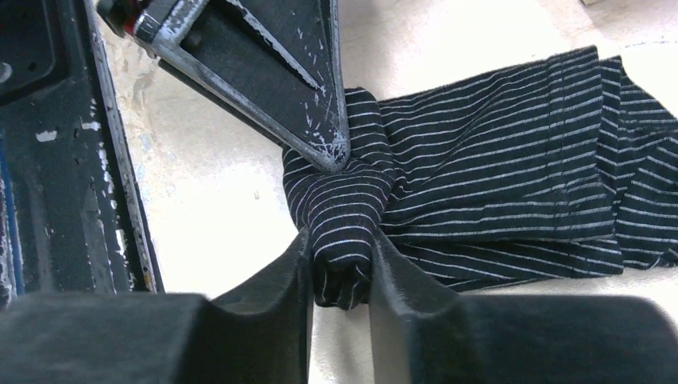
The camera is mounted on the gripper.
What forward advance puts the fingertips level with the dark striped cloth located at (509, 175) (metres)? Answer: 0.016 m
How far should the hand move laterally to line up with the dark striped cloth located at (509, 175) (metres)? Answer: right 0.070 m
